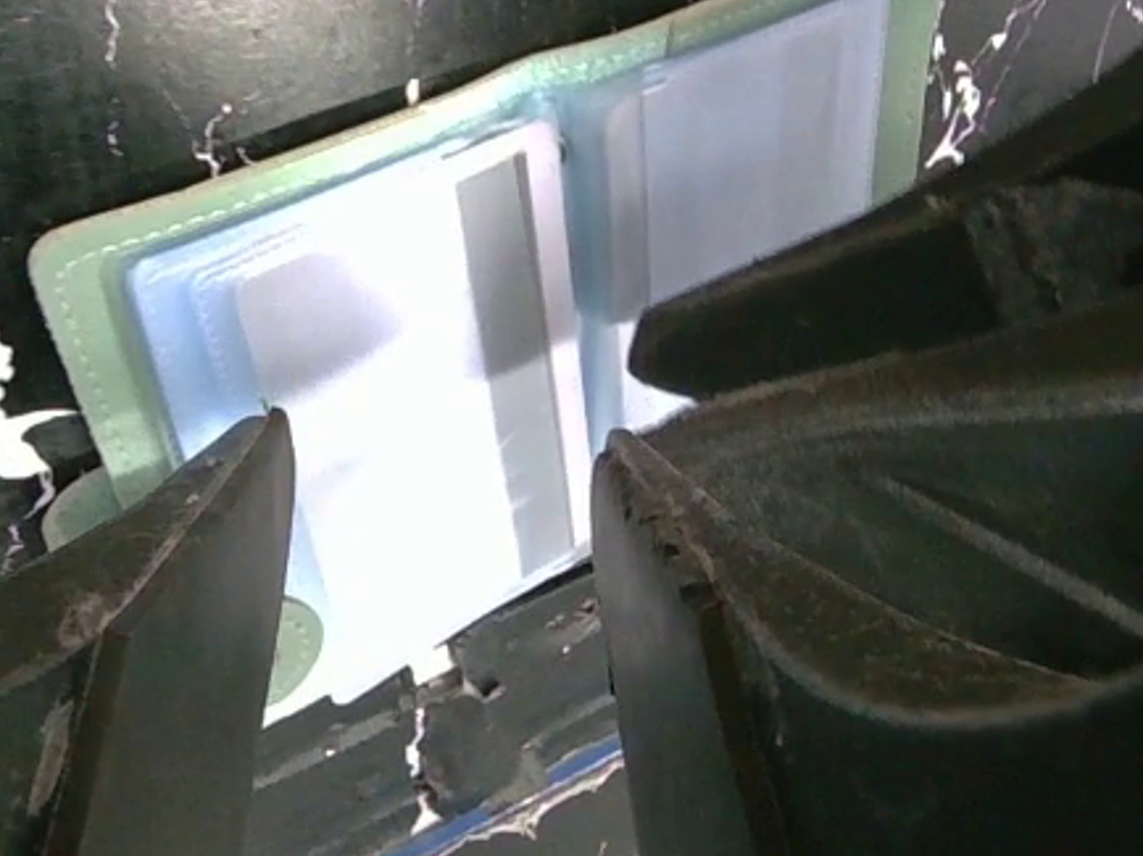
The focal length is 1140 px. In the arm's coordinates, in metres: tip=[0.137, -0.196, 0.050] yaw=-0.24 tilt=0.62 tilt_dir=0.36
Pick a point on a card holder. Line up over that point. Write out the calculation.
Card holder: at (391, 285)
Where the gripper would land: (333, 323)
Offset right in the image ≈ 0.009 m
Offset up in the image ≈ 0.004 m
Image right, in the arm's axes = (cos(yaw), sin(yaw)) = (cos(-0.24), sin(-0.24)) = (0.971, -0.238)
Image up, in the arm's axes = (-sin(yaw), cos(yaw)) = (0.238, 0.971)
Move = offset right × image right + offset up × image up = 0.009 × (0.971, -0.238) + 0.004 × (0.238, 0.971) = (0.010, 0.002) m
New position = tip + move = (0.137, -0.196) + (0.010, 0.002) = (0.147, -0.194) m
Distance to move = √(0.010² + 0.002²) = 0.010 m
Lined up before the move (within 0.02 m)? 0.010 < 0.02, so yes
